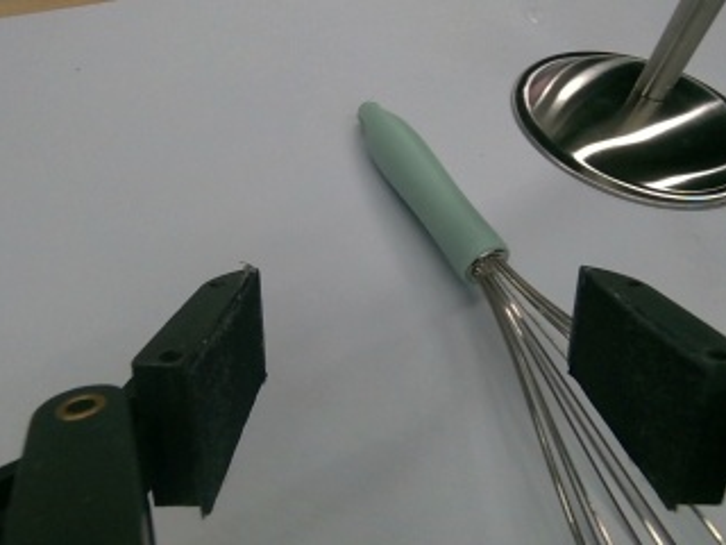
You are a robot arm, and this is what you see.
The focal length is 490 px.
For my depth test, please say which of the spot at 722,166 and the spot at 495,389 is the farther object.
spot at 722,166
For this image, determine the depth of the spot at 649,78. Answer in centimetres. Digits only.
27.4
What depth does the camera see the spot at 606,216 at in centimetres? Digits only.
24.3
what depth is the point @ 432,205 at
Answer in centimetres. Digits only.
20.9
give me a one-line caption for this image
A whisk lies on a white surface near a shiny round metal base, with dark gripper jaws in the foreground.
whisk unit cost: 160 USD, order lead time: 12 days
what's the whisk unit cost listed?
160 USD
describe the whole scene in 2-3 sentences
A whisk with a pale green handle and thin wires lies on a plain white surface. At the upper right is a polished round metal base with a rod rising from it. Dark gripper jaws show at the lower left and right of the view.
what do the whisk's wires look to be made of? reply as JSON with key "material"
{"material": "metal"}
